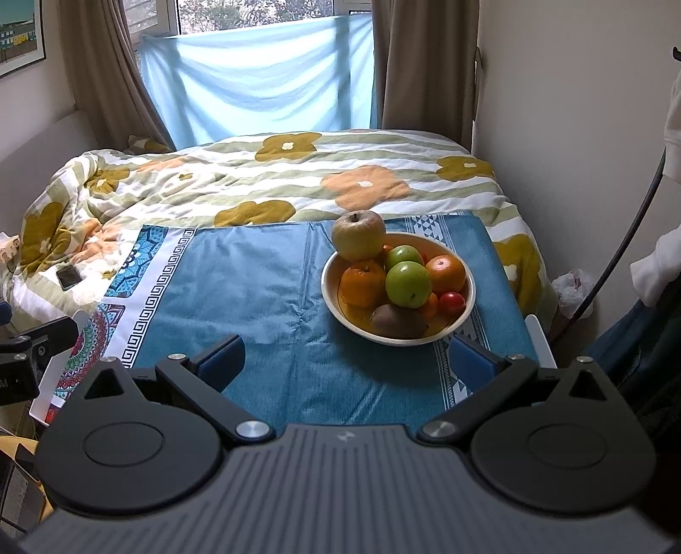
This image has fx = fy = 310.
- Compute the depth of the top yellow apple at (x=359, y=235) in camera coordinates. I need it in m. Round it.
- 0.40 m.
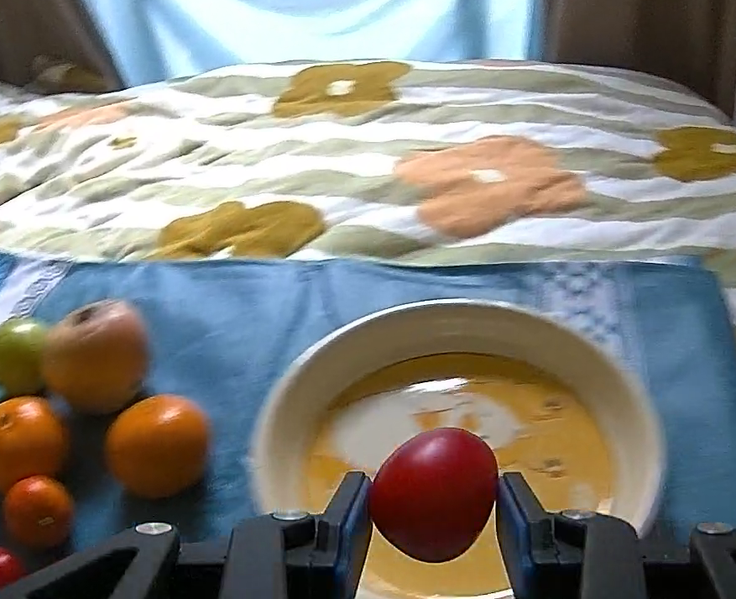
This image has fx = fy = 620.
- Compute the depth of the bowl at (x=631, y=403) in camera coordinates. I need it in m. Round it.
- 0.30 m.
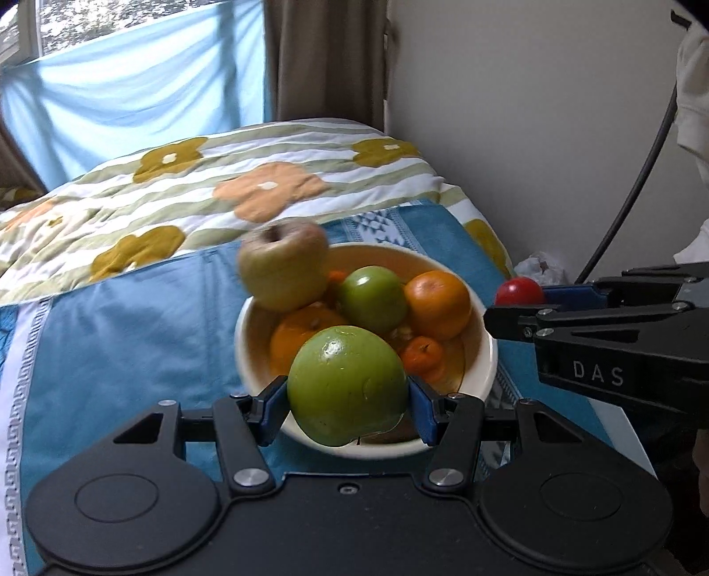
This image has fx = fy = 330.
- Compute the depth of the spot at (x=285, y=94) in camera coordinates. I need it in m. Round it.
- 1.19 m.
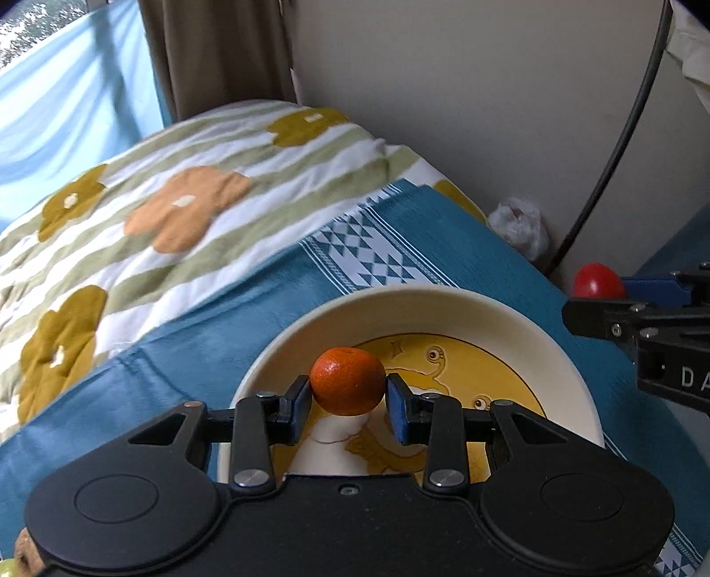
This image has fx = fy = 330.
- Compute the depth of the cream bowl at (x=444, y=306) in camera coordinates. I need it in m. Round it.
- 0.20 m.
